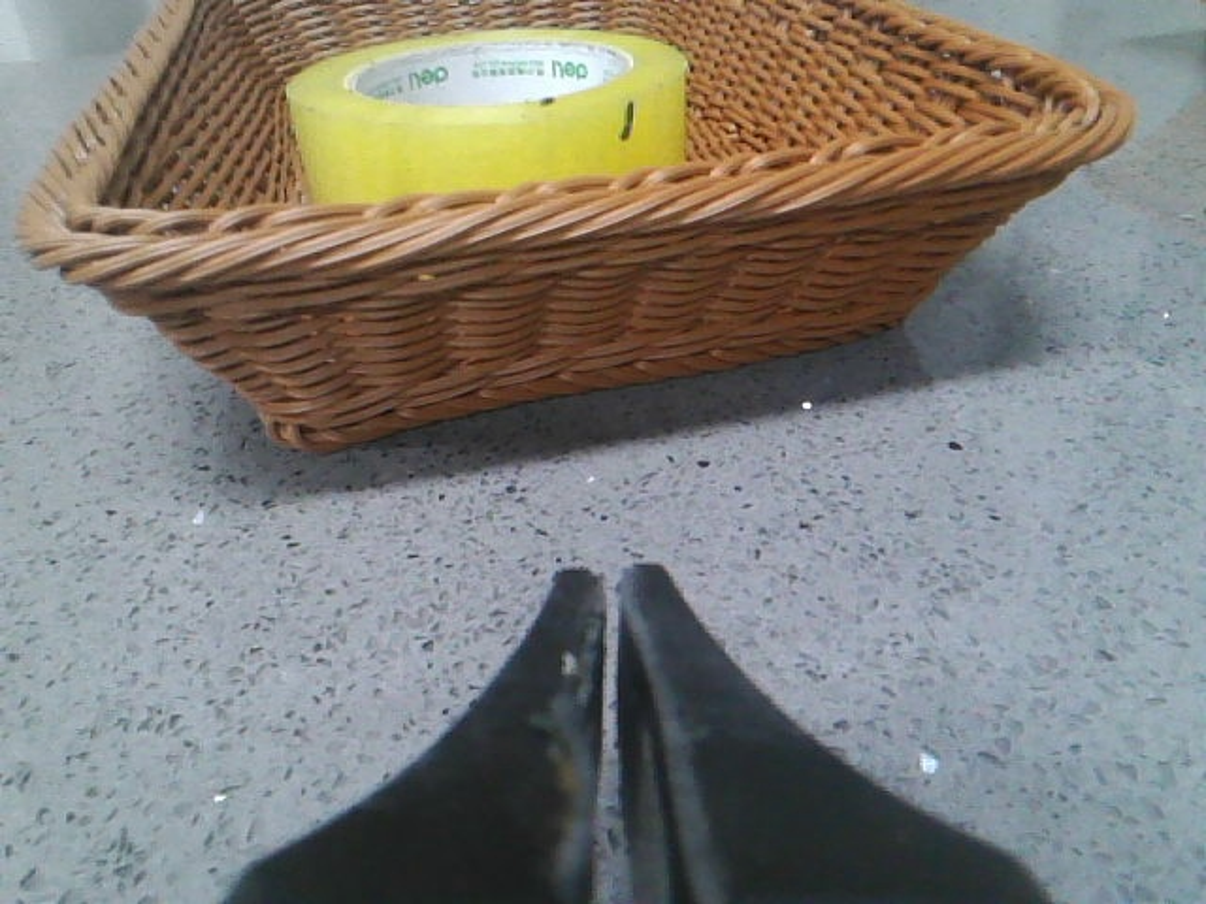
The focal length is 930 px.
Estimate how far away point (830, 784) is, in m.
0.066
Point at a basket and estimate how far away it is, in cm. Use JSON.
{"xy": [566, 264], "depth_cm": 18.9}
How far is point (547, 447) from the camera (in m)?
0.223
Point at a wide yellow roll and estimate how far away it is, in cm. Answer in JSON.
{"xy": [487, 119], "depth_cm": 22.3}
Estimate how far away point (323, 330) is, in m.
0.188
